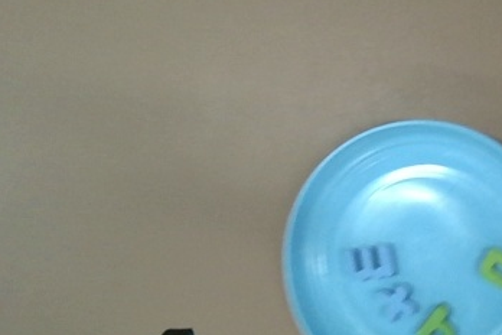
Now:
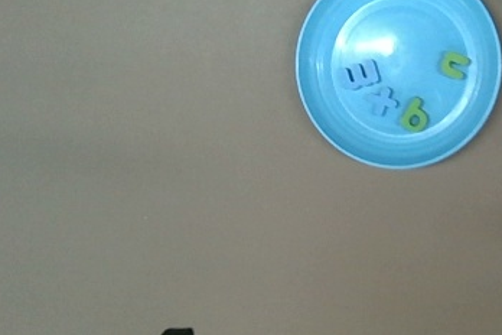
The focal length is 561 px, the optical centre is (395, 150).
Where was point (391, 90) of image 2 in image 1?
[410, 288]
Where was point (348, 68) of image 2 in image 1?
[356, 250]
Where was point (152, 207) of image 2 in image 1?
out of view
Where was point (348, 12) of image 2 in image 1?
[364, 177]
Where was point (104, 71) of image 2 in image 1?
[67, 208]
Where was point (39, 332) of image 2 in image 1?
out of view
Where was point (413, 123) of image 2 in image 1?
out of view
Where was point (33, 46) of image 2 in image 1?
out of view
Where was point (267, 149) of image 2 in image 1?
out of view
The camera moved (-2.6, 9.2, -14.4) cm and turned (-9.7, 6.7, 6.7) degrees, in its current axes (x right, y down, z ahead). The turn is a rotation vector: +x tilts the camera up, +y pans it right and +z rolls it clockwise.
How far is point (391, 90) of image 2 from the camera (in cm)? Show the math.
In image 1: (410, 288)
Lens distortion: small
With the camera's turn undone = (410, 288) rotated by (9.7, -6.7, -6.7) degrees = (355, 192)
Parallax in y = 192 - 90 = 102 px
Pixels from centre = 192 - 150 = 42 px
Depth = (focal length * move down - pixels from centre * move ahead) / parallax = (561 * 9.2 - 42 * (-14.4)) / 102 = (5161.2 - (-604.8)) / 102 = 5766 / 102 = 56.5 cm
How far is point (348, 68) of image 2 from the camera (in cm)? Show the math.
In image 1: (356, 250)
Lens distortion: small
With the camera's turn undone = (356, 250) rotated by (9.7, -6.7, -6.7) degrees = (297, 162)
Parallax in y = 162 - 68 = 94 px
Pixels from centre = 162 - 150 = 12 px
Depth = (focal length * move down - pixels from centre * move ahead) / parallax = (561 * 9.2 - 12 * (-14.4)) / 94 = (5161.2 - (-172.8)) / 94 = 5334 / 94 = 56.7 cm
